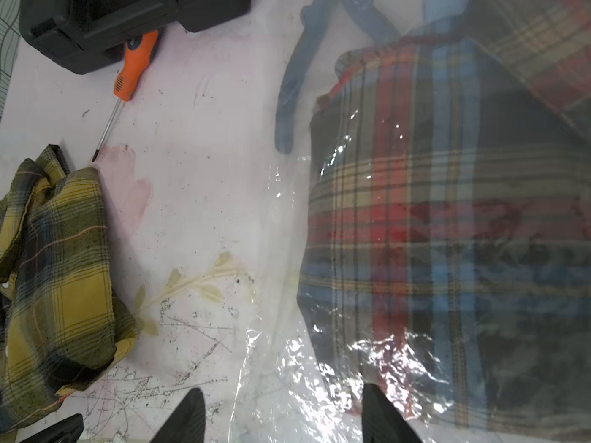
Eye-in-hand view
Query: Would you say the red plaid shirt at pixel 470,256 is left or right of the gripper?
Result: Easy: right.
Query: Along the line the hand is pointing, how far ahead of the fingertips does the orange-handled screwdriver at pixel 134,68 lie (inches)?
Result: Roughly 10.5 inches ahead of the tips.
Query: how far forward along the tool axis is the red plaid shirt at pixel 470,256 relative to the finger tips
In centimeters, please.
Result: Around 5.5 centimeters forward.
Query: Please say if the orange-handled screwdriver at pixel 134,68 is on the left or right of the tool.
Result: For the orange-handled screwdriver at pixel 134,68, it's left.
